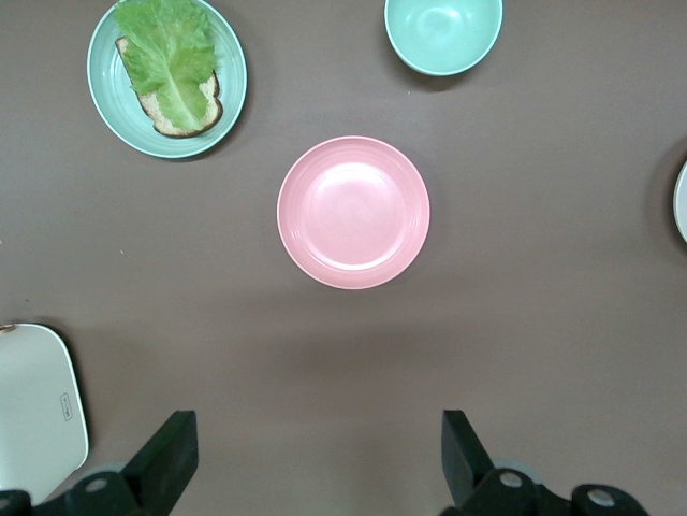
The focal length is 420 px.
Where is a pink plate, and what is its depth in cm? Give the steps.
Position in the image: (354, 201)
Endpoints: (277, 212), (428, 212)
Apparent span = 428 - 277 = 151 px
Real span ~ 19.7 cm
Distance = focal length * real span / apparent span = 420 * 19.7 / 151 = 54.8 cm
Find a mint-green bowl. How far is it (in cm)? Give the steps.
Position in the image: (437, 37)
Endpoints: (389, 38), (496, 38)
Apparent span = 496 - 389 = 107 px
Real span ~ 12.5 cm
Distance = focal length * real span / apparent span = 420 * 12.5 / 107 = 49.1 cm
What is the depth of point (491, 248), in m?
0.568
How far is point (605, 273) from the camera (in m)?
0.570
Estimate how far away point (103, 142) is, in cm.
55.4
